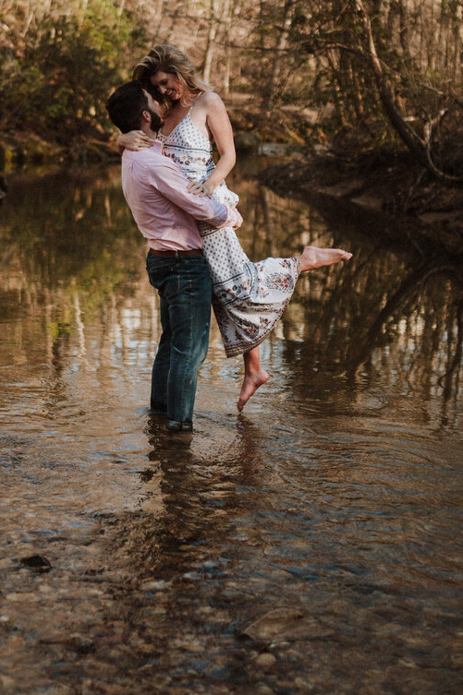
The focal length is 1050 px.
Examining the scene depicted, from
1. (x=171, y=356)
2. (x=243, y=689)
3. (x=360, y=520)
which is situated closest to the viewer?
(x=243, y=689)

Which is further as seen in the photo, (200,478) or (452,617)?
(200,478)

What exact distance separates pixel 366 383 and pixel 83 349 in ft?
6.89

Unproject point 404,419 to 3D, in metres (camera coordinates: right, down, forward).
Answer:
(1.01, 0.42, 6.37)

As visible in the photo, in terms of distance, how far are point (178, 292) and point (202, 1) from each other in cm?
4614

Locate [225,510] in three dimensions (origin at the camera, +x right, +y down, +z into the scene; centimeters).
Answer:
(-3, 70, 463)

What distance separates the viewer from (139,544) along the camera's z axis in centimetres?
422

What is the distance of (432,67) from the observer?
19277 millimetres

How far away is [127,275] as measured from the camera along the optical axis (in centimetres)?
1176

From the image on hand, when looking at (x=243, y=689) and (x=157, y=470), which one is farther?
(x=157, y=470)

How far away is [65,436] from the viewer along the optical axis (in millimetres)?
5632

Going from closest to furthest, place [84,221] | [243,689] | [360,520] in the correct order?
1. [243,689]
2. [360,520]
3. [84,221]

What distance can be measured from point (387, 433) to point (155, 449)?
4.49ft

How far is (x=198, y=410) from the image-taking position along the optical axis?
20.8ft

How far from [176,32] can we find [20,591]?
147ft

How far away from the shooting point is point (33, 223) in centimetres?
1623

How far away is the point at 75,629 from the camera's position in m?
3.48

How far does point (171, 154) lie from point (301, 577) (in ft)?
8.20

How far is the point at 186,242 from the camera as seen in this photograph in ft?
18.3

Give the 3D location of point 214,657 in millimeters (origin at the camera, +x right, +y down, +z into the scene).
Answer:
(-55, 950, 3363)

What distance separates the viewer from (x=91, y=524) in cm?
439

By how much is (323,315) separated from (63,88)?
21.9 meters
